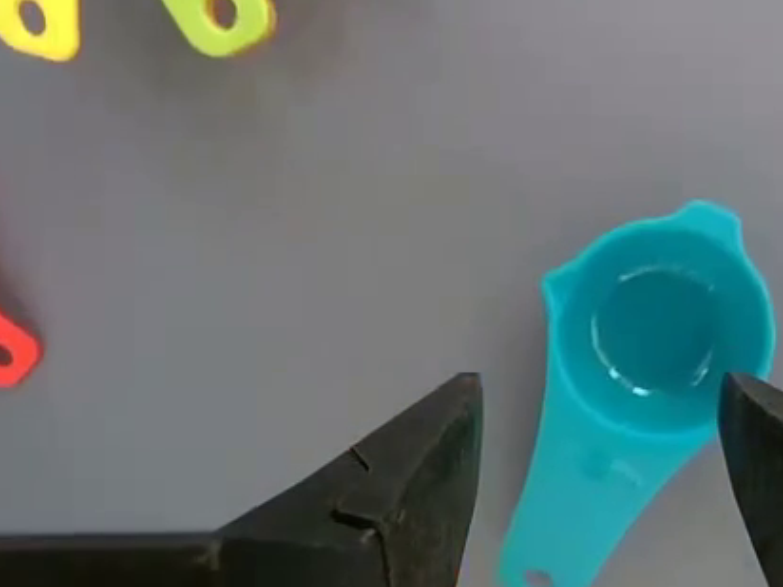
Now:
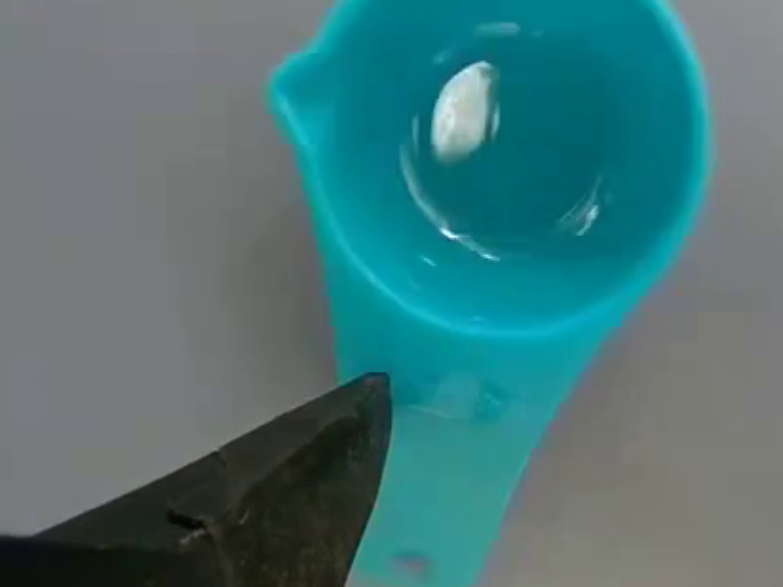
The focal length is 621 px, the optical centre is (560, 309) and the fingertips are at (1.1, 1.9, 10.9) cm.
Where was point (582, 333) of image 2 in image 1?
[684, 443]
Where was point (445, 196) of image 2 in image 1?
[614, 351]
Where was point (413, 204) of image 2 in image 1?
[594, 352]
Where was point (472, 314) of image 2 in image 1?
[620, 420]
